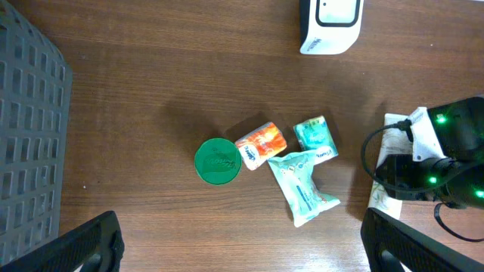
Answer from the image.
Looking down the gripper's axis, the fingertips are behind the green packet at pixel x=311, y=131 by 0.309 m.
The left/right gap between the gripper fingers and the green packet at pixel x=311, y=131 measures 0.117 m right.
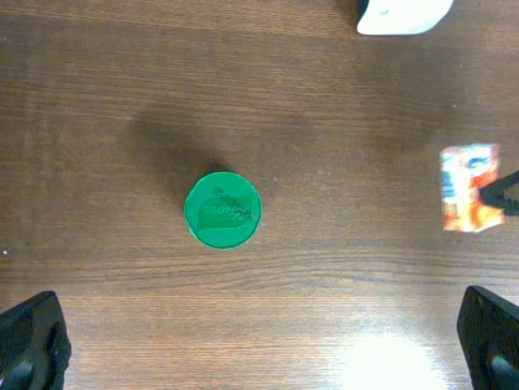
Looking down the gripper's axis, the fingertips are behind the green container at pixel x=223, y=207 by 0.220 m.
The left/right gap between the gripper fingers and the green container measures 0.035 m left.
